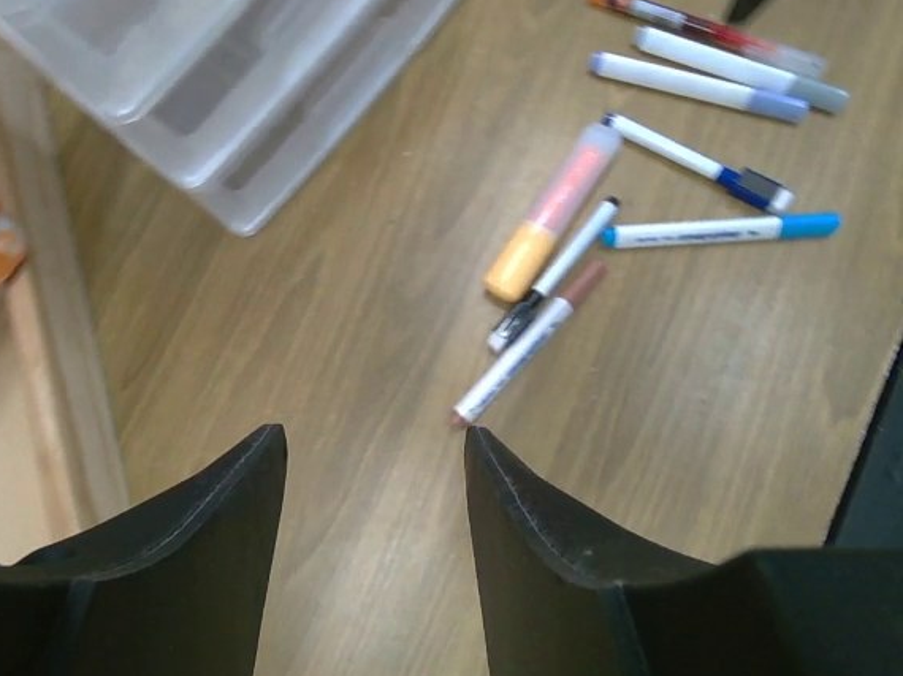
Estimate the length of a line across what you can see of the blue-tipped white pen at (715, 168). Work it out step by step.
Physical span ~ 11.1 cm
Endpoints: (608, 115), (788, 205)
Apparent span = sqrt((788 - 608)**2 + (205 - 115)**2) = 201 px
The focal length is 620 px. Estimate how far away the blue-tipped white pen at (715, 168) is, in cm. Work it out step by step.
Distance from the camera = focal length * physical span / apparent span = 620 * 11.1 / 201 = 34.2 cm
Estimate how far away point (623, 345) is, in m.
0.345
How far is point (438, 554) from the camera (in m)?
0.341
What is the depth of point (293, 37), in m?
0.311
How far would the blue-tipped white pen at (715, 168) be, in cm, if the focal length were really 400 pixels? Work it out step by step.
Distance from the camera = focal length * physical span / apparent span = 400 * 11.1 / 201 = 22.1 cm
